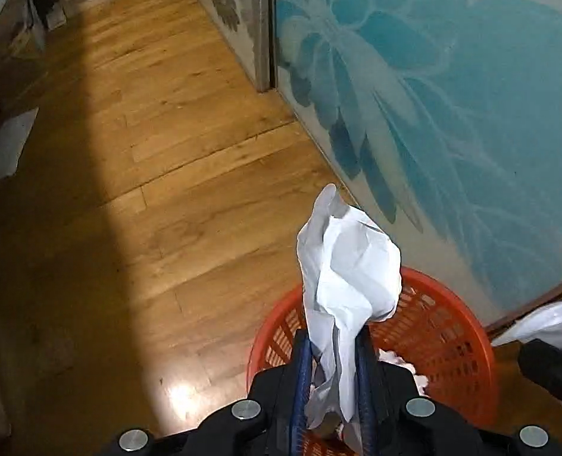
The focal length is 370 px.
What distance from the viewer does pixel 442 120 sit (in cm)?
38.6

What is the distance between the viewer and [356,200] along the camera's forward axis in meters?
0.722

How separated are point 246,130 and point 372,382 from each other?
0.809m

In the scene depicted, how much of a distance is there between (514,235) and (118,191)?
2.520 feet

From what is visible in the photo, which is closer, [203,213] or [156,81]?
[203,213]

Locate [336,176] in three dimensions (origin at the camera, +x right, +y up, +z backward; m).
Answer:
(0.116, 0.110, -0.765)

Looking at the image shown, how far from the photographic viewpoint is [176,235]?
72.2cm

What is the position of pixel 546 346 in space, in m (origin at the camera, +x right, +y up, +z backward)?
(0.120, -0.053, -0.129)

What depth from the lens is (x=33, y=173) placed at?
0.822 m

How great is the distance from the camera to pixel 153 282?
678 millimetres

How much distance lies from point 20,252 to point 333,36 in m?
0.813

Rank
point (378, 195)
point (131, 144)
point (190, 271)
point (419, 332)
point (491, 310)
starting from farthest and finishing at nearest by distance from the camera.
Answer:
point (131, 144), point (190, 271), point (378, 195), point (419, 332), point (491, 310)

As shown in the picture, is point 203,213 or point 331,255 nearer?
point 331,255

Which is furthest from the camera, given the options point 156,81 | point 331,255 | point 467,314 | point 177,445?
point 156,81

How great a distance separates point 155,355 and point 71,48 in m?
1.178

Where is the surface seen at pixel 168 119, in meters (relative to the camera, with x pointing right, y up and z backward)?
(-0.289, 0.274, -0.873)

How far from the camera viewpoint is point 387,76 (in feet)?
1.472

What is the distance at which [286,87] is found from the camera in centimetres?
83.1

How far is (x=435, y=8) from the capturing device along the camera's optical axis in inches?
12.16

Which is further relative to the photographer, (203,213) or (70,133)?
(70,133)

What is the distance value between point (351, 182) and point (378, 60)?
0.293 metres

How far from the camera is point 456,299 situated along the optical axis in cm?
38.0

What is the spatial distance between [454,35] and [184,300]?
23.56 inches
